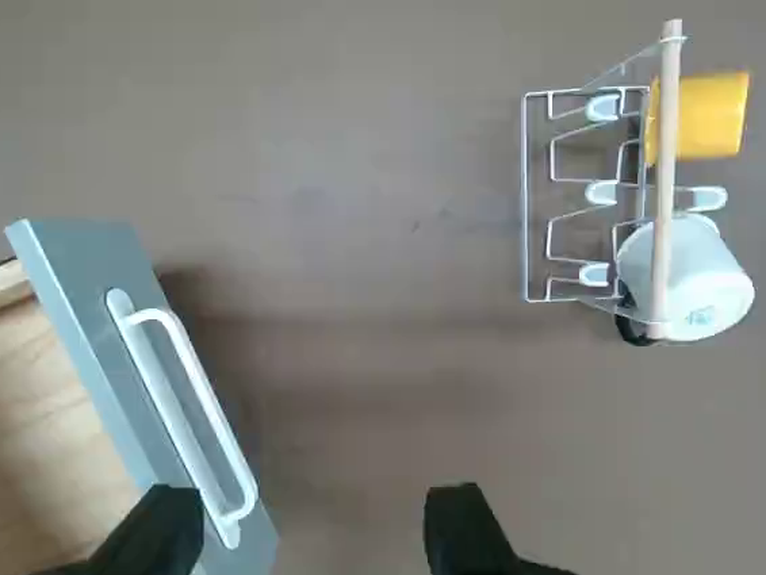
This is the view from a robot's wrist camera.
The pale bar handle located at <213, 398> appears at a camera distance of 0.373 m.
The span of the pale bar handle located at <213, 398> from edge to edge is 0.041 m.
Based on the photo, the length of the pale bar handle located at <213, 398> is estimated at 0.167 m.
